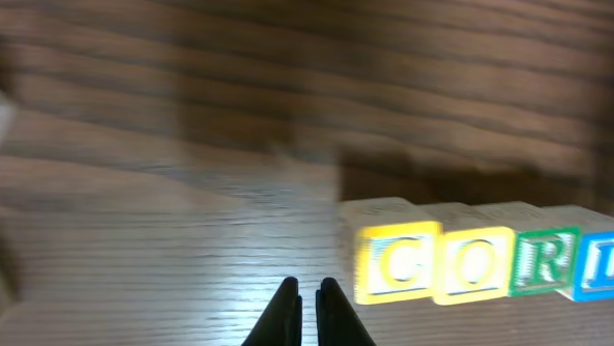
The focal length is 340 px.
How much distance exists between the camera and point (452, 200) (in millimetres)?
151

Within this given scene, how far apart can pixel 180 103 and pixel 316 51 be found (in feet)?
0.178

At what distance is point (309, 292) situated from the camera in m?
0.149

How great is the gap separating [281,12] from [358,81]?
0.039 metres

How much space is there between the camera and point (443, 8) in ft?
0.436

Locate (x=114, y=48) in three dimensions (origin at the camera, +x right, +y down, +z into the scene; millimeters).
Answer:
(-67, -43, 117)

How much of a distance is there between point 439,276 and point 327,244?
46 millimetres

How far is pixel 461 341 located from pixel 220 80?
16.9 cm

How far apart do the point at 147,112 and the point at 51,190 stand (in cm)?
4.6

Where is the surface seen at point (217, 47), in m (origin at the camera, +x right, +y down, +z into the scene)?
(-0.032, -0.046, 0.122)

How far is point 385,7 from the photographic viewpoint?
0.129 metres

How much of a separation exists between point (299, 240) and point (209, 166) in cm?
4.8

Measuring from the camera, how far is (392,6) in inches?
5.11

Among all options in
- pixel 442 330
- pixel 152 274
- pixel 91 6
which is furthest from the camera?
pixel 442 330

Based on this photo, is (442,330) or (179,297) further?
(442,330)

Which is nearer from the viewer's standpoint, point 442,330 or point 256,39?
point 256,39

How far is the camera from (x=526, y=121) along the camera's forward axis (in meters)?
0.149

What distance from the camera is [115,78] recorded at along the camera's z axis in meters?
0.119

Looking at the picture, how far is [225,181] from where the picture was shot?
0.435 ft

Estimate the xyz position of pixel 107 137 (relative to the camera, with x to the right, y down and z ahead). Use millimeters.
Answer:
(-73, -13, 122)

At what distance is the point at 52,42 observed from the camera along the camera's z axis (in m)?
0.113

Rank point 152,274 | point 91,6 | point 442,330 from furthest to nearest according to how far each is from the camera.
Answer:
point 442,330
point 152,274
point 91,6
